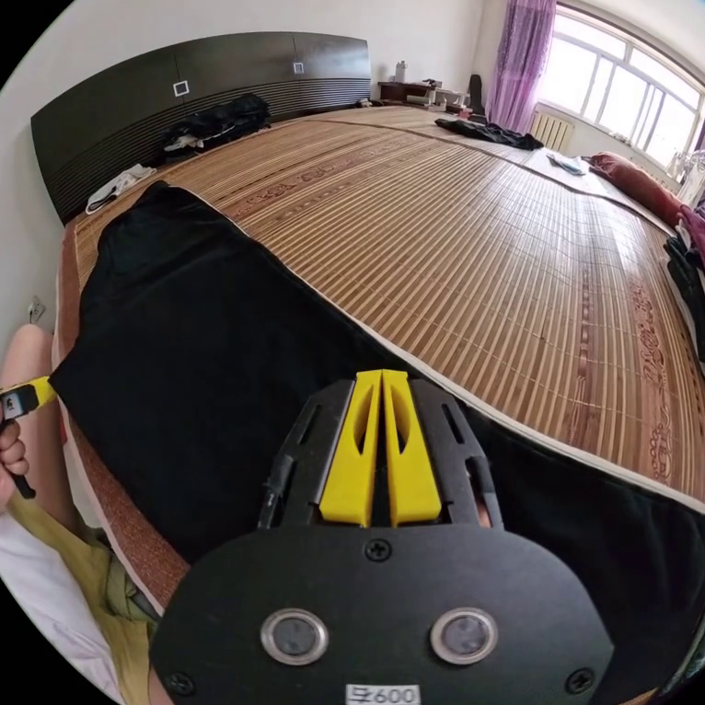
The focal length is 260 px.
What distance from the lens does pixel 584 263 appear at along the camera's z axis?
307 mm

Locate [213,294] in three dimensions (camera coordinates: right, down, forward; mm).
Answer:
(-161, -64, 272)

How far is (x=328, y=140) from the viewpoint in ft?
2.141

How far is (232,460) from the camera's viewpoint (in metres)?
0.181

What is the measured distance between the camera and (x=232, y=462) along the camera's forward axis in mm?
180

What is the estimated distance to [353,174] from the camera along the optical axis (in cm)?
47.1

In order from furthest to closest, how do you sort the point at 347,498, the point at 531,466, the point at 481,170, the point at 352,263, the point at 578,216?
1. the point at 481,170
2. the point at 578,216
3. the point at 352,263
4. the point at 531,466
5. the point at 347,498

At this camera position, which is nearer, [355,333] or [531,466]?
[531,466]

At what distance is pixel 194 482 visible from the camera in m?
0.170

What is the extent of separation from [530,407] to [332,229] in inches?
13.23

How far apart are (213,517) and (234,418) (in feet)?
0.265

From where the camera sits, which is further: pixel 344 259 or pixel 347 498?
pixel 344 259

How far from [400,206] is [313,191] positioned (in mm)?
169

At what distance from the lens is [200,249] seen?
313 mm

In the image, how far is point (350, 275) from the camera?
0.296m

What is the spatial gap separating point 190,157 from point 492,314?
112.2cm

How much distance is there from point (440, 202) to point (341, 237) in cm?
21.2

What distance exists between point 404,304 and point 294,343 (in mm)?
121

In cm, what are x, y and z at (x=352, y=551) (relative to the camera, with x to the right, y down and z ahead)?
(-0.1, 4.1, 4.5)

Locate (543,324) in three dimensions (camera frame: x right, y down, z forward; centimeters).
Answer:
(22.1, -3.1, 24.9)

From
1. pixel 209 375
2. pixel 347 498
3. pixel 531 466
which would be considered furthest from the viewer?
pixel 209 375

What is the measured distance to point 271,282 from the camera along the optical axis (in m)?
0.276
